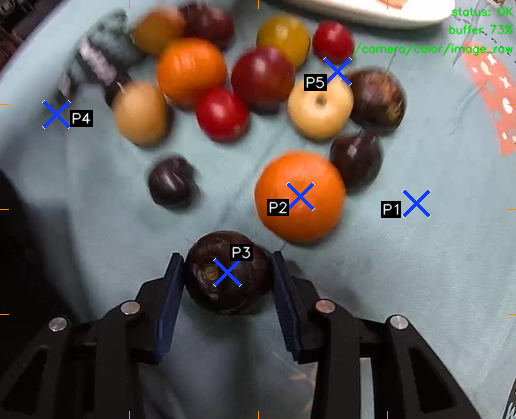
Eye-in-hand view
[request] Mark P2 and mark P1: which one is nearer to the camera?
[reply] Mark P2.
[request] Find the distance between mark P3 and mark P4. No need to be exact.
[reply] 226 millimeters.
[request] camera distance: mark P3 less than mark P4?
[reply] Yes.
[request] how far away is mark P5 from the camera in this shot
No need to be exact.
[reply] 159 millimeters.
